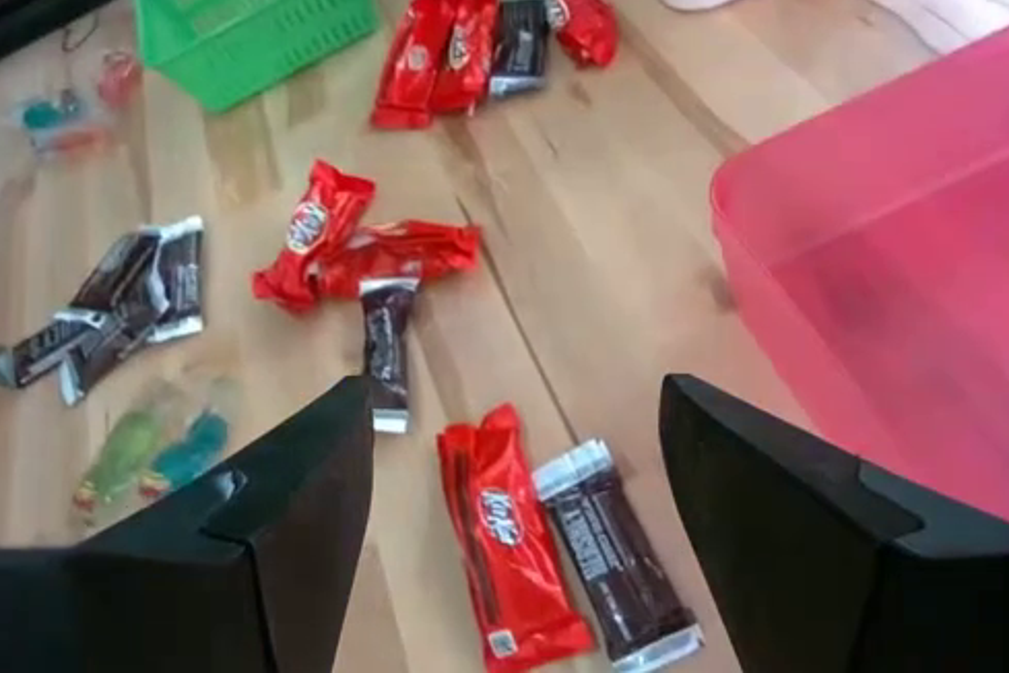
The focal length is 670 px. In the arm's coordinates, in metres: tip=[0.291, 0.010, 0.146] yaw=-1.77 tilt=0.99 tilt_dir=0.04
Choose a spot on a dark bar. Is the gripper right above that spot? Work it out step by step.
Dark bar: at (609, 548)
Going straight down, the gripper lands at: (644, 581)
Gap right in the picture ≈ -0.009 m
Gap up in the picture ≈ 0.011 m
Picture right, in the arm's axes = (cos(yaw), sin(yaw)) = (cos(-1.77), sin(-1.77)) = (-0.198, -0.980)
Picture up, in the arm's axes = (-sin(yaw), cos(yaw)) = (0.980, -0.198)
Move = gap right × picture right + gap up × picture up = -0.009 × (-0.198, -0.980) + 0.011 × (0.980, -0.198) = (0.013, 0.007) m
Goal = tip + move = (0.291, 0.010) + (0.013, 0.007) = (0.304, 0.017) m
Distance to move = √(0.013² + 0.007²) = 0.015 m
Lined up (within 0.02 m)? 0.015 < 0.02, so yes
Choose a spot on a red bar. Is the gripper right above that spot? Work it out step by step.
Red bar: at (506, 529)
Going straight down, the gripper lands at: (644, 581)
Gap right in the picture ≈ -0.045 m
Gap up in the picture ≈ 0.019 m
Picture right, in the arm's axes = (cos(yaw), sin(yaw)) = (cos(-1.77), sin(-1.77)) = (-0.198, -0.980)
Picture up, in the arm's axes = (-sin(yaw), cos(yaw)) = (0.980, -0.198)
Move = gap right × picture right + gap up × picture up = -0.045 × (-0.198, -0.980) + 0.019 × (0.980, -0.198) = (0.028, 0.040) m
Goal = tip + move = (0.291, 0.010) + (0.028, 0.040) = (0.319, 0.050) m
Distance to move = √(0.028² + 0.040²) = 0.049 m
Lined up (within 0.02 m)? 0.049 ≥ 0.02, so no
